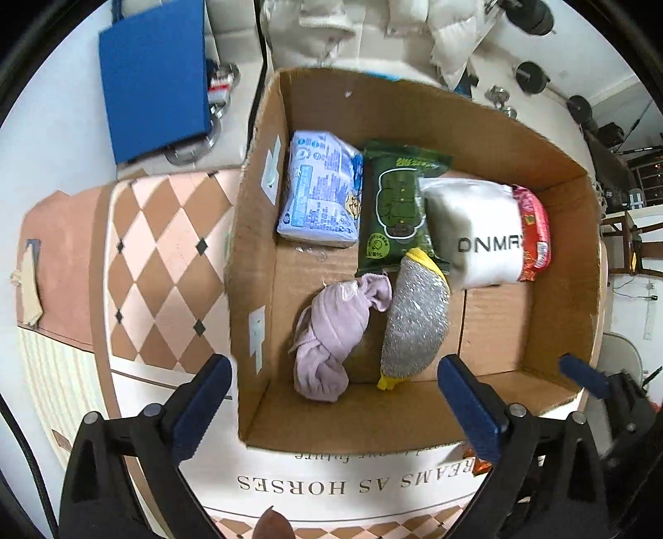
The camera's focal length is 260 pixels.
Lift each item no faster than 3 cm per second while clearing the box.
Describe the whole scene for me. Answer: An open cardboard box sits on a patterned surface and holds several packets, a knotted lilac cloth and a silver-and-yellow sponge. Dark gripper fingers with blue pads reach in from the bottom of the view. A blue flat item lies outside the box at the upper left, and parts of a room show around the edges.
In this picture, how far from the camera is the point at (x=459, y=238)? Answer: 20.0 cm from the camera.
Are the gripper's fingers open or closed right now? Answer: The gripper is open, with its fingers spread apart.
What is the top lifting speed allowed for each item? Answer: 3 cm per second
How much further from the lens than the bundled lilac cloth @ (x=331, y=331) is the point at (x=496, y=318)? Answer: Around 6.4 cm deeper.
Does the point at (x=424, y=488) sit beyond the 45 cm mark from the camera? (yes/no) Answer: No
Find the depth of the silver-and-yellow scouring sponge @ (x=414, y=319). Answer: The silver-and-yellow scouring sponge @ (x=414, y=319) sits about 19.5 cm away.
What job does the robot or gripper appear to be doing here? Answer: It seems to be packing items into a cardboard box or taking them out.
